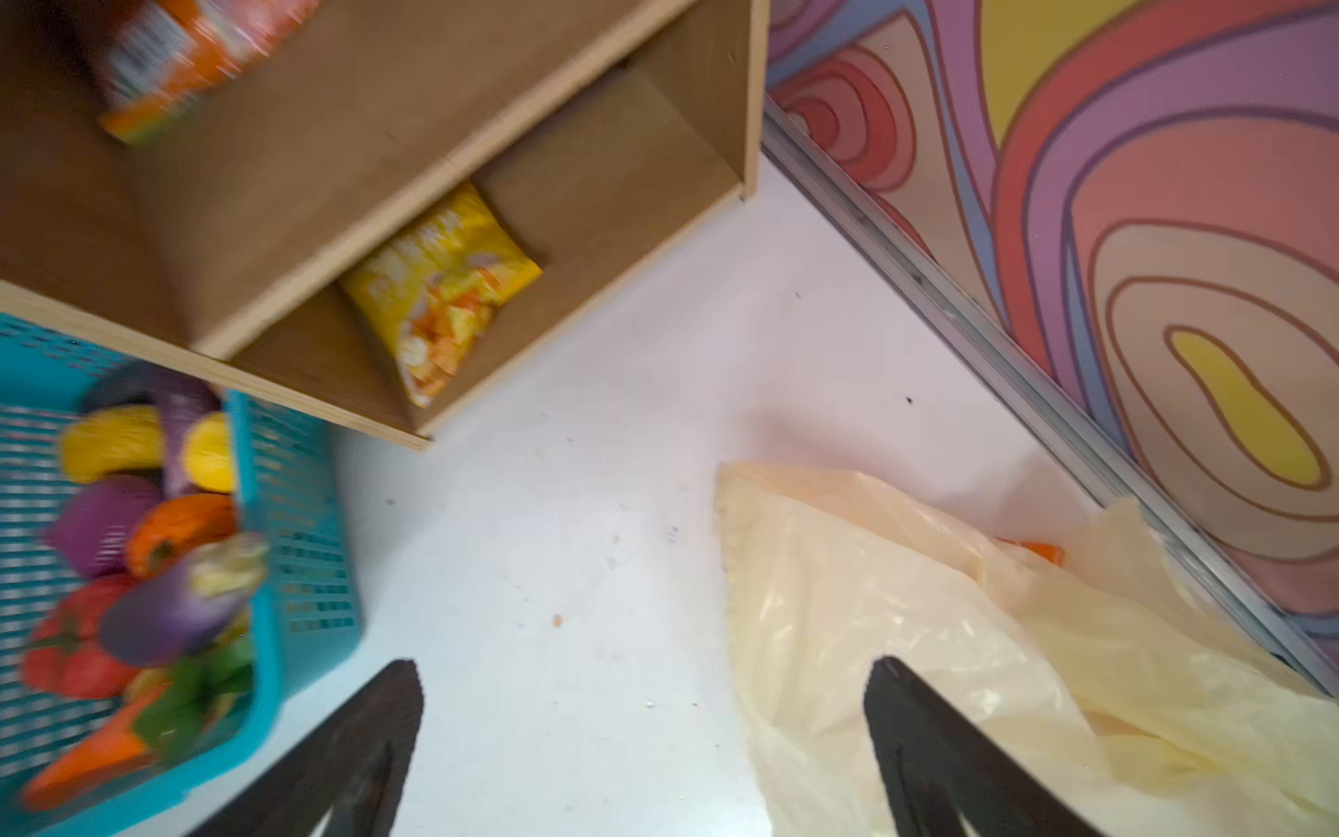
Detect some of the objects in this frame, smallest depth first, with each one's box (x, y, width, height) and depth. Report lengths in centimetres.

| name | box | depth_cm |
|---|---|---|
| wooden shelf | [133, 0, 557, 359] | 21.6 |
| red snack bag | [71, 0, 249, 144] | 22.3 |
| purple eggplant | [98, 532, 170, 136] | 22.4 |
| orange pumpkin | [126, 493, 111, 86] | 32.0 |
| purple eggplant | [44, 474, 118, 106] | 33.3 |
| yellow toy vegetable | [182, 412, 54, 82] | 33.6 |
| yellow snack bag | [340, 181, 200, 226] | 34.1 |
| purple eggplant | [151, 368, 69, 131] | 35.8 |
| yellow toy vegetable | [59, 405, 106, 79] | 36.3 |
| wooden shelf | [232, 70, 509, 365] | 37.1 |
| purple eggplant | [77, 361, 81, 53] | 38.5 |

